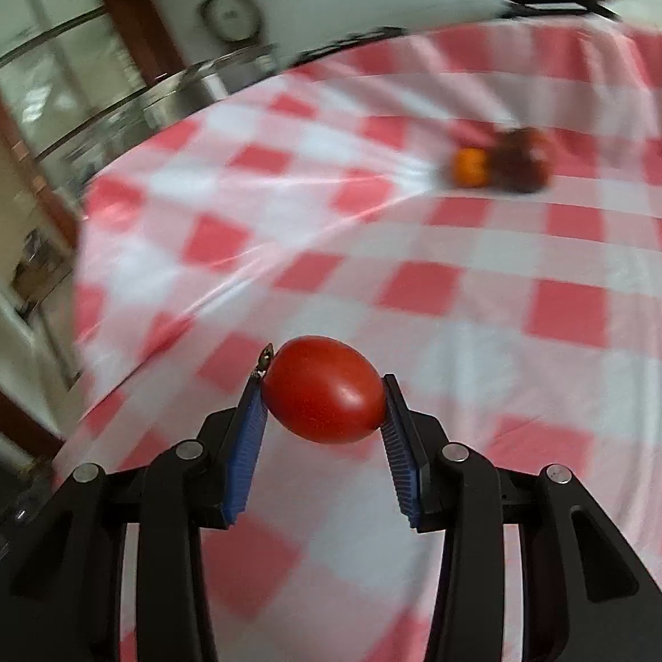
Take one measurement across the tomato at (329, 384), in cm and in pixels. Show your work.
True span ~ 3.2 cm
Edge pixels: (304, 437), (349, 346)
Span in pixels = sqrt((349 - 304)**2 + (437 - 346)**2) = 102 px
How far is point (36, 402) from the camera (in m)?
1.466
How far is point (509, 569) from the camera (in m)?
0.102
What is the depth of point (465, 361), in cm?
19.7
